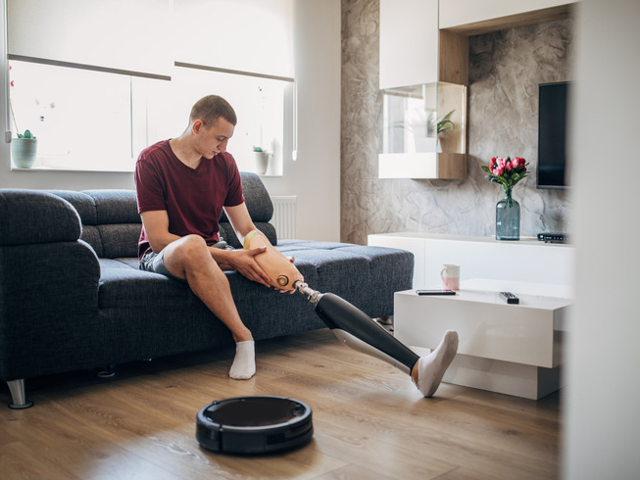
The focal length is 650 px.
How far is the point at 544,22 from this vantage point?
3.93 metres

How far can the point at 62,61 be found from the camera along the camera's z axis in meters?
3.63

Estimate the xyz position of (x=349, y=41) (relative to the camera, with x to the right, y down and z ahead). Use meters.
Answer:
(0.23, -1.54, 5.06)

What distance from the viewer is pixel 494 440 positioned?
1.77 metres

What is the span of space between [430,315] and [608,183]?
1989 millimetres

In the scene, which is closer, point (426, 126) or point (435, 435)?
point (435, 435)

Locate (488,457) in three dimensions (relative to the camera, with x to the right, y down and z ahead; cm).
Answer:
(43, 55, 164)

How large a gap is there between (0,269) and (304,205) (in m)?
3.02

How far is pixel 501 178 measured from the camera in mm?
3930

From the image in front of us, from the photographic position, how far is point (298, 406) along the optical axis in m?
1.84

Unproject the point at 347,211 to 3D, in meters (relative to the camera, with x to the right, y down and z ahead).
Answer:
(0.22, -0.23, 5.18)

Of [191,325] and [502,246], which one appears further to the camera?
[502,246]

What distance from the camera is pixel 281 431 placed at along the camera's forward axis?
1660 mm

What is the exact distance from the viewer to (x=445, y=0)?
409 cm

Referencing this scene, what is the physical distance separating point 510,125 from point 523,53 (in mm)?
454

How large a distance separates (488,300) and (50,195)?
5.02ft

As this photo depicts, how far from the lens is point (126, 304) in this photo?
233 centimetres

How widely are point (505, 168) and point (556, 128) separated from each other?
0.39 m

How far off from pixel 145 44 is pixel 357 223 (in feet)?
6.77

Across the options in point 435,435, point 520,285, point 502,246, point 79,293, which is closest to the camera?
point 435,435

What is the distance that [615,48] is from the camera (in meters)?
0.44

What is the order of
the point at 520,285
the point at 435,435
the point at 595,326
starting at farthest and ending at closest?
the point at 520,285
the point at 435,435
the point at 595,326

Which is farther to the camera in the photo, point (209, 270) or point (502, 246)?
point (502, 246)
